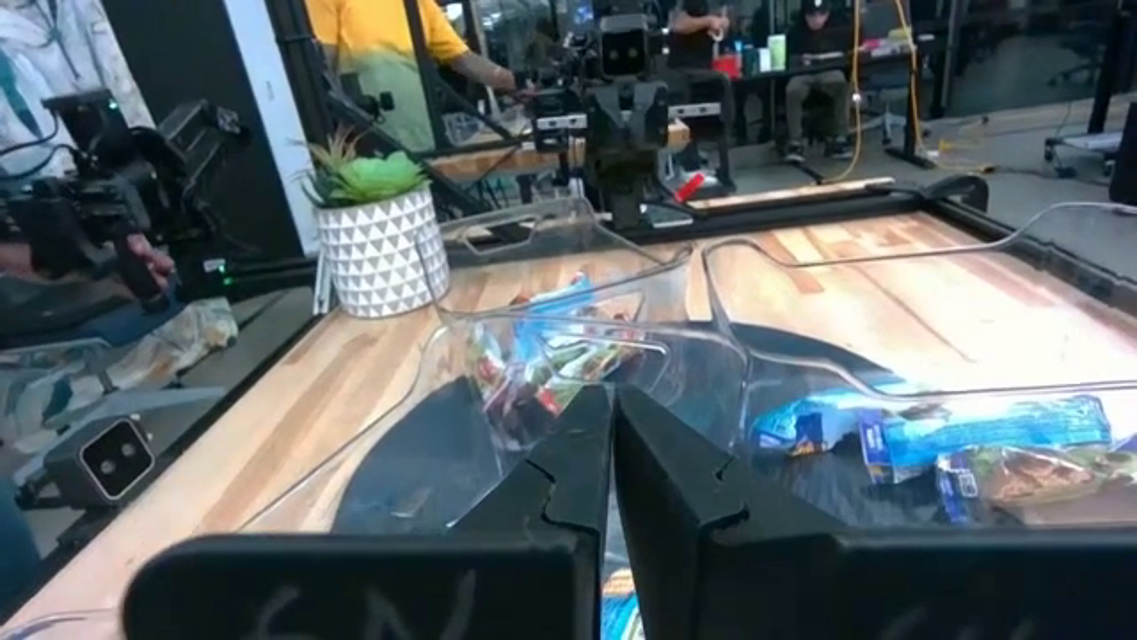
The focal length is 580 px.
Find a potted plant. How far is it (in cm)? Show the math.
Pixel: (368, 192)
Endpoints: (320, 234), (432, 206)
Apparent size = √((432 - 320)² + (234 - 206)²) = 115 px
True size ≈ 12.1 cm
Distance from the camera = focal length · true size / apparent size = 580 · 12.1 / 115 = 61.0 cm
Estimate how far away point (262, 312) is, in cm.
327.6
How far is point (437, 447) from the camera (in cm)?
39.6
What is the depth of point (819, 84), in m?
3.927
